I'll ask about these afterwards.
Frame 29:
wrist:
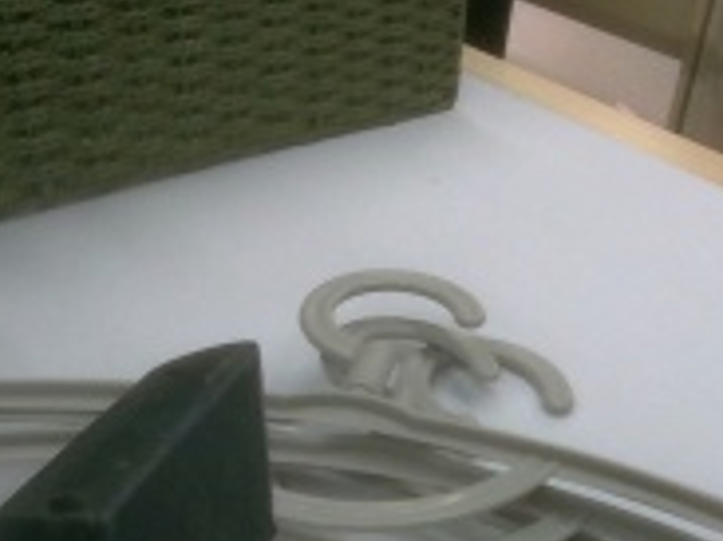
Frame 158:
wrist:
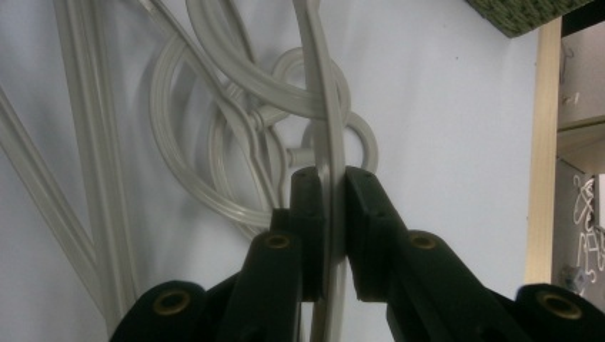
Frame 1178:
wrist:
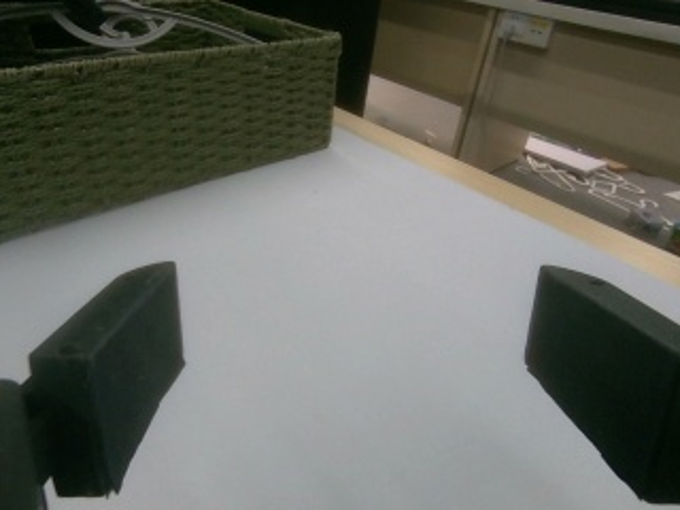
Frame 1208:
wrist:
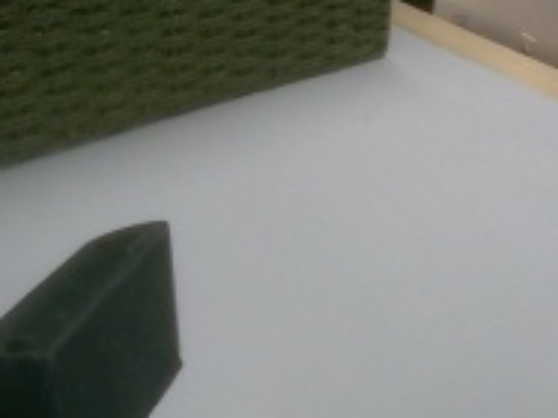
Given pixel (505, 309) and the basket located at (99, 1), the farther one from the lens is the basket located at (99, 1).
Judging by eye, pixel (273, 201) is 14.3 in from the camera.
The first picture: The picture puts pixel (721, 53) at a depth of 70.1 in.
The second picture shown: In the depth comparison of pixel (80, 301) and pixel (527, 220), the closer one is pixel (80, 301).
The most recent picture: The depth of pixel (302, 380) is 10.3 in.
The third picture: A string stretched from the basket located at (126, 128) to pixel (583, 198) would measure 82.3 in.
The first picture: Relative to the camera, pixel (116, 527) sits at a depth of 2.7 in.
